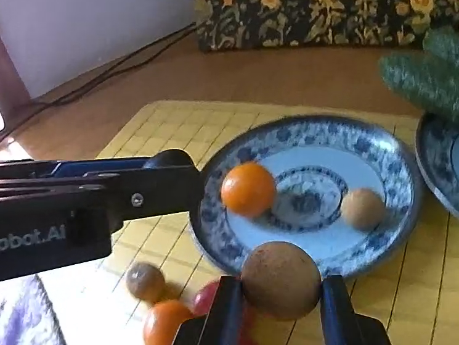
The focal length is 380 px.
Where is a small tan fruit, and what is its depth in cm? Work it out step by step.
Position in the image: (361, 208)
Edge pixels: (342, 202), (384, 216)
Span in the image = √((384 − 342)² + (216 − 202)²) = 44 px
Physical span ≈ 2.6 cm
Depth = focal length × physical span ÷ span in the image = 380 × 2.6 ÷ 44 = 22.5 cm
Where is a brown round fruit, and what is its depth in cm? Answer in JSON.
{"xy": [281, 288], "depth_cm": 11.1}
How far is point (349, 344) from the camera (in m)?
0.08
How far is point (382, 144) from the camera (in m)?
0.26
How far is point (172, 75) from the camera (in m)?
0.43
